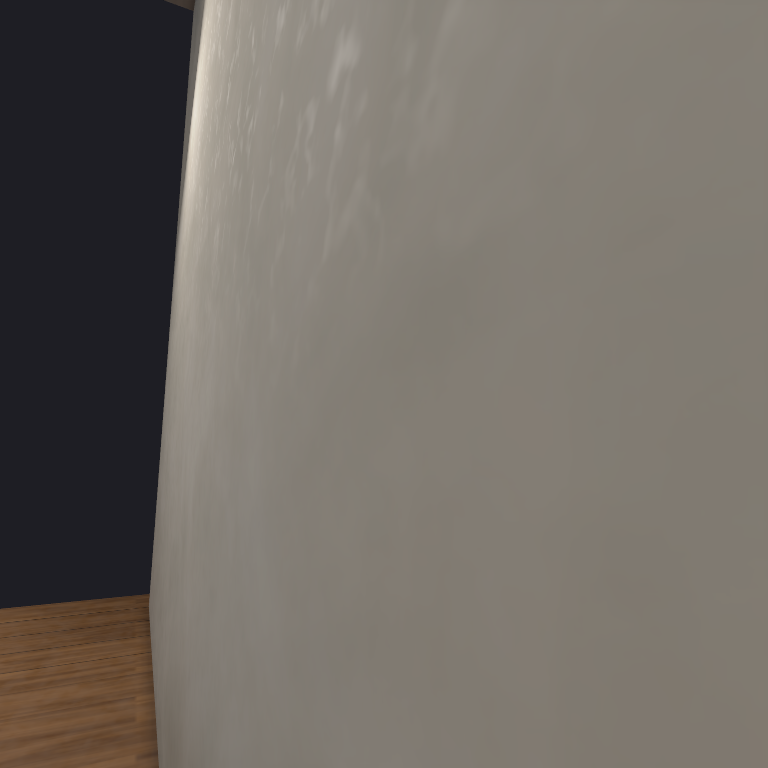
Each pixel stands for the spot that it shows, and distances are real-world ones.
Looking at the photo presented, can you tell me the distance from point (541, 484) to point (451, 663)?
87 mm

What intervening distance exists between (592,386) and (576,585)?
0.056 meters

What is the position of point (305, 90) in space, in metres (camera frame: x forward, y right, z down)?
(0.448, -0.068, -0.256)

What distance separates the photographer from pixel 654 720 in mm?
122

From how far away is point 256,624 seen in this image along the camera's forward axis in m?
0.474

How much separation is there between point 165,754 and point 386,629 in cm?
120.9

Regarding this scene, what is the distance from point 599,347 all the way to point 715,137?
0.182 feet

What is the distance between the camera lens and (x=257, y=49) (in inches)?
26.92

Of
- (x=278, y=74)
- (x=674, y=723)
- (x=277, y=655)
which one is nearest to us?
(x=674, y=723)

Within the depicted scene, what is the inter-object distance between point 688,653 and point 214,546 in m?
0.697

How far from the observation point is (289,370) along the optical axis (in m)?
0.432

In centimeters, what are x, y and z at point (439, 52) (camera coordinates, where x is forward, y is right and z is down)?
(23.8, 2.6, -15.3)

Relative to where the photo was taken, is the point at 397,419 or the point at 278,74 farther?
the point at 278,74

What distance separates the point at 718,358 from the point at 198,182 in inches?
58.18

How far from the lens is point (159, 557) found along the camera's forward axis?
5.692ft

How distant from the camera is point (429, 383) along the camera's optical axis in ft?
0.740

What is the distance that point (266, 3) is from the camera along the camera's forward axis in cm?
64.7

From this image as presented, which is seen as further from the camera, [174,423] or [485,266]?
[174,423]

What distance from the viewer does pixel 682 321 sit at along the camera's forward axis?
0.402ft

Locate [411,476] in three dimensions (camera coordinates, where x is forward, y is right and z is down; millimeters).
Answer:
(234, 13, 42)

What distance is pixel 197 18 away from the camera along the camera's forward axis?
190.4 cm

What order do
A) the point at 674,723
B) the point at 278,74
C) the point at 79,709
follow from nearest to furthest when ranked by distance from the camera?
the point at 674,723, the point at 278,74, the point at 79,709

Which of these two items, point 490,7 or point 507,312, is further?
point 490,7
